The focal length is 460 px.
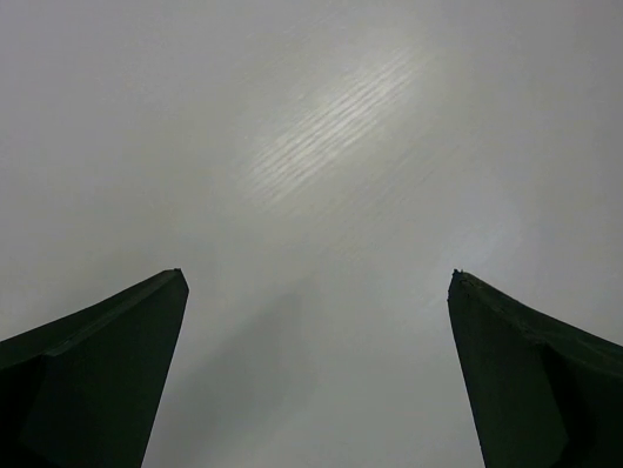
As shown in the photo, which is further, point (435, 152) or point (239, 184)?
point (435, 152)

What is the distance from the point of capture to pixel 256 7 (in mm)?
309

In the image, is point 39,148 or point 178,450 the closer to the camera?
point 39,148

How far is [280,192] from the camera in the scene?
0.316 metres

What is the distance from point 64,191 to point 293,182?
14.4 cm

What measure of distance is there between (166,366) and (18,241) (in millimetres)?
204

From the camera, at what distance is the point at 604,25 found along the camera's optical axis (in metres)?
0.360

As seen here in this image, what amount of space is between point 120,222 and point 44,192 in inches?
1.88

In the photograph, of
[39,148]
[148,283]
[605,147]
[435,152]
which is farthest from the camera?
[605,147]

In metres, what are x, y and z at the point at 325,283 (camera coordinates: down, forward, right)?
(0.035, 0.323, 0.010)

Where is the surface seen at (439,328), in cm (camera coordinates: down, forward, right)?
(7.0, 34.0, 9.5)

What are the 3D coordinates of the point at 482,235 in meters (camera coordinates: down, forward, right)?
(0.001, 0.345, 0.130)

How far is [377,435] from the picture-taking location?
0.334m

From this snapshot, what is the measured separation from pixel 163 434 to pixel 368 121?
0.252m

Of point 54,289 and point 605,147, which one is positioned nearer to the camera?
point 54,289

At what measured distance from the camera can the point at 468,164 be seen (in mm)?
341

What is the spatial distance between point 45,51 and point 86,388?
267 millimetres

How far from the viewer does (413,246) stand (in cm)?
33.4

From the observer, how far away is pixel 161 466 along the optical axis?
0.307m

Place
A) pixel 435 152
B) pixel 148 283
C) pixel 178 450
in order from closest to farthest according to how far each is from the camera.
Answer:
1. pixel 148 283
2. pixel 178 450
3. pixel 435 152

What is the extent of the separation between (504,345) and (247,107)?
252 millimetres

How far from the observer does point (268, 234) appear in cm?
31.5

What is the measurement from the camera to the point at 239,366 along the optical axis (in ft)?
1.030
